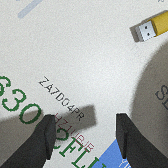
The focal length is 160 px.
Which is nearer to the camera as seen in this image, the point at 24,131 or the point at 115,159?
the point at 24,131

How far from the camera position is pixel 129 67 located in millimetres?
123

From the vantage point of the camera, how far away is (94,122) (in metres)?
0.118

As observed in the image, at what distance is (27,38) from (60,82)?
3.6cm

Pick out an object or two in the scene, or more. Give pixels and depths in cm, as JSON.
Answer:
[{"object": "plug", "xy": [160, 24], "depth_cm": 11.6}]

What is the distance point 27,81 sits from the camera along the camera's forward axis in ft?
0.338

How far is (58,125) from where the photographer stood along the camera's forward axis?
111mm

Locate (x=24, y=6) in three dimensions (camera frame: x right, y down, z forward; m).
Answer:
(-0.038, -0.049, 0.099)

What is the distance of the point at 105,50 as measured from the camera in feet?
0.382

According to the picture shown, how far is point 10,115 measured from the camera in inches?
4.00

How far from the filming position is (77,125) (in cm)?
11.5

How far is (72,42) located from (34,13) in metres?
0.030

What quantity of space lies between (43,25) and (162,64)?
0.100 m

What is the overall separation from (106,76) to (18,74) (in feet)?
0.202

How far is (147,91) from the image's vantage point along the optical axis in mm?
129

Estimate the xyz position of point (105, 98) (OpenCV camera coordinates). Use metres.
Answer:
(0.016, 0.011, 0.119)
